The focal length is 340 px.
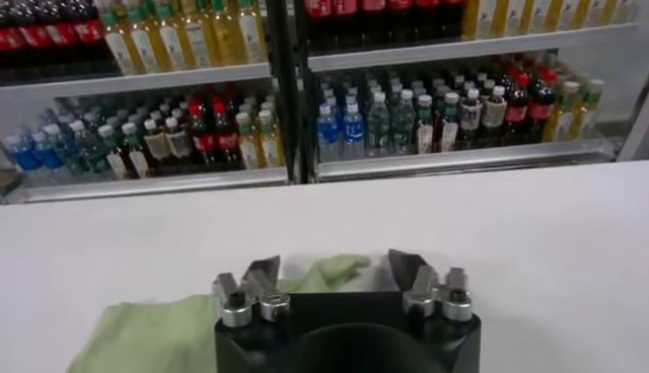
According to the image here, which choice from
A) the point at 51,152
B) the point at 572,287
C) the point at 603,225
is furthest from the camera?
the point at 51,152

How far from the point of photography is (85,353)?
0.189 metres

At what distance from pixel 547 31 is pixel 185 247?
1.077 meters

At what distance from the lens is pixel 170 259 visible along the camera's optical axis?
24.2 cm

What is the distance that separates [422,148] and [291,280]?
93.3 cm

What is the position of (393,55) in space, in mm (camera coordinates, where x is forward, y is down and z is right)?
(911, -368, 179)

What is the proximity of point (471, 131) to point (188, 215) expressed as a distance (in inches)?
38.23

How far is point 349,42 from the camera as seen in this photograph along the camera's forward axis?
92.9cm

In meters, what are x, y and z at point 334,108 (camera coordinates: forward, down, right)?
(1.050, -0.255, 0.019)

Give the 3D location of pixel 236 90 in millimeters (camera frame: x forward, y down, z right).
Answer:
(1145, -341, -312)

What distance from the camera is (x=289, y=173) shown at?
1.063 m

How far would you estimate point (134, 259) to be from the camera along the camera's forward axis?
24.5 centimetres

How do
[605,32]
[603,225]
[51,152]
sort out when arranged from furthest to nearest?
1. [51,152]
2. [605,32]
3. [603,225]

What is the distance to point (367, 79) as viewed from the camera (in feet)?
3.682

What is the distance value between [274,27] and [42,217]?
2.145ft

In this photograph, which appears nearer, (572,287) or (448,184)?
(572,287)

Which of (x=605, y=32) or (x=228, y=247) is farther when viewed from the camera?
(x=605, y=32)

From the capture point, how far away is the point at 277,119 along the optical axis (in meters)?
1.048

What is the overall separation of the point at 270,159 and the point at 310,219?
85.3cm

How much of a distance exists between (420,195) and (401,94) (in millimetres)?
790

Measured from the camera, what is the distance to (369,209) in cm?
26.9

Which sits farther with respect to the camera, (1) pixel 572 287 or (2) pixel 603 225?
(2) pixel 603 225

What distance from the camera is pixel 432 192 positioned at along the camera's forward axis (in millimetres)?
280
